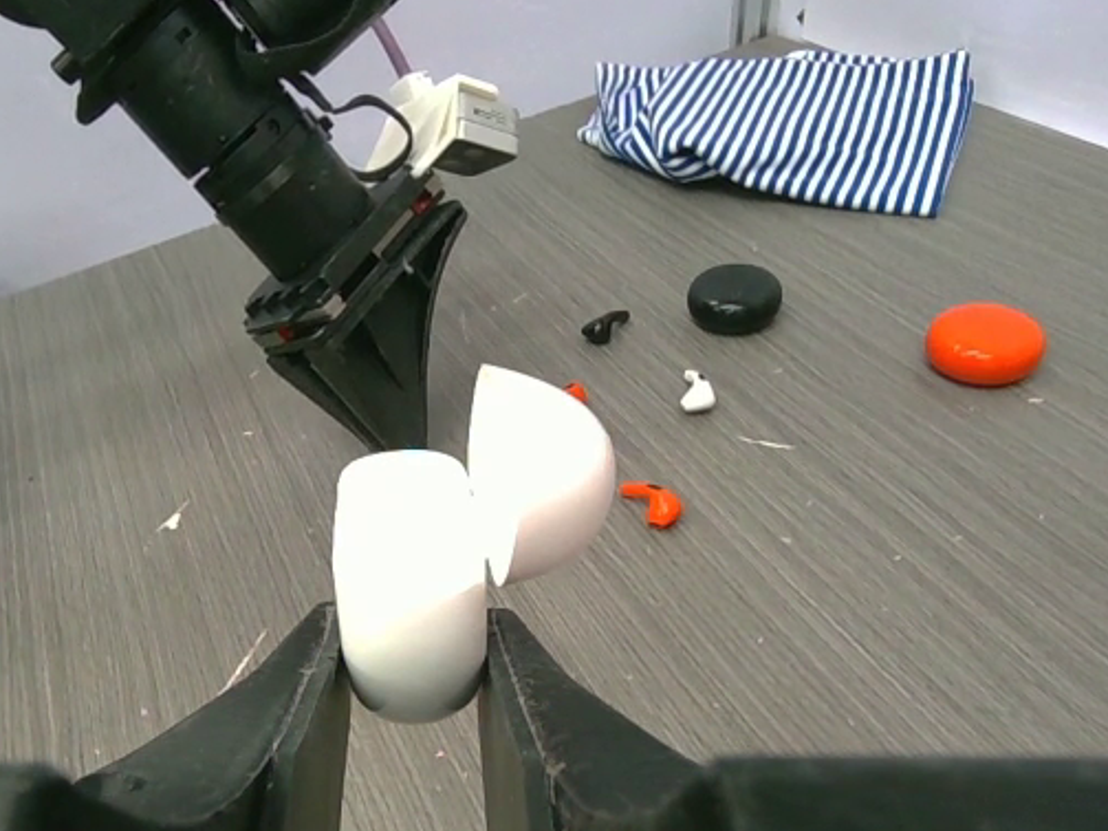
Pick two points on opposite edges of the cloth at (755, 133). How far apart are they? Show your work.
Actual span ≈ 25.3 cm
Edges: (580, 133), (963, 133)
Apparent span = 963 - 580 = 383 px
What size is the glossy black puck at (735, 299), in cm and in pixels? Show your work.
Actual span ≈ 4.7 cm
Edges: (688, 299), (780, 299)
Apparent span = 780 - 688 = 92 px
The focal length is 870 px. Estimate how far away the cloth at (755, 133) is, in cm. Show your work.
Distance from the camera = focal length * actual span / apparent span = 870 * 25.3 / 383 = 57.5 cm
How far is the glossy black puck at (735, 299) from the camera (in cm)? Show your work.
Distance from the camera = focal length * actual span / apparent span = 870 * 4.7 / 92 = 44.4 cm
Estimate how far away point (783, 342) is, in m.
0.454
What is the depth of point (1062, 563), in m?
0.333
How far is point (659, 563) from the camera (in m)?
0.366
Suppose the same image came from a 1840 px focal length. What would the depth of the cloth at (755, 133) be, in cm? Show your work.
Distance from the camera = focal length * actual span / apparent span = 1840 * 25.3 / 383 = 121.5 cm
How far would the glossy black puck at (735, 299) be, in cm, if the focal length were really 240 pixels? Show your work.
Distance from the camera = focal length * actual span / apparent span = 240 * 4.7 / 92 = 12.3 cm
